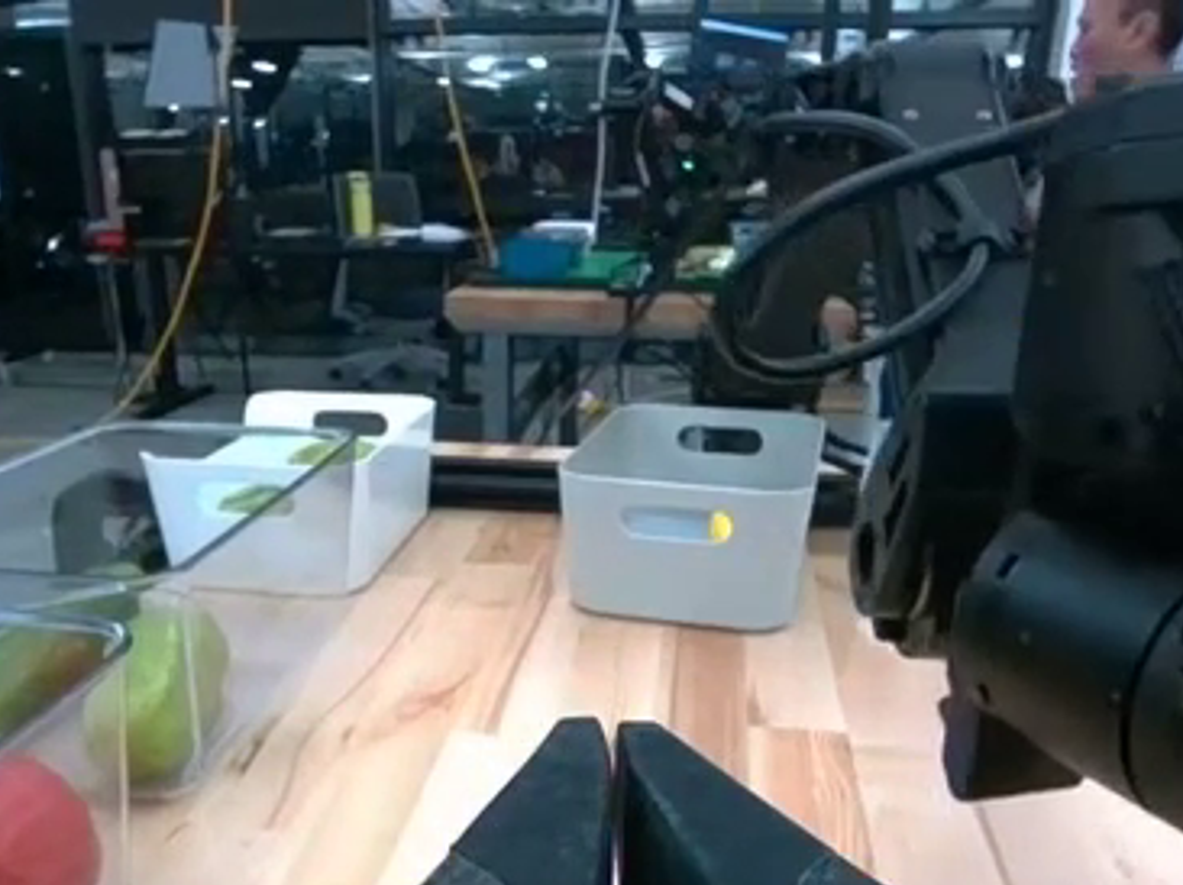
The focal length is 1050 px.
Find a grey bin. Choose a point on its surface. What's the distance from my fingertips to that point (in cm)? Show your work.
Where the fingertips would meet: at (608, 775), depth ≈ 11.0 cm
Grey bin: at (683, 450), depth ≈ 71.2 cm
Forward = object depth − fingertip depth = 71.2 − 11.0 = 60.2 cm
Right of the fingertips ≈ 10.7 cm
Down from the fingertips ≈ -11.6 cm
Distance = √(forward² + right² + down²) = √(60.2² + 10.7² + (-11.6)²) = 62.2 cm
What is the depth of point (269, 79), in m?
3.462
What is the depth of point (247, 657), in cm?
54.4
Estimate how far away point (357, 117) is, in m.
3.515
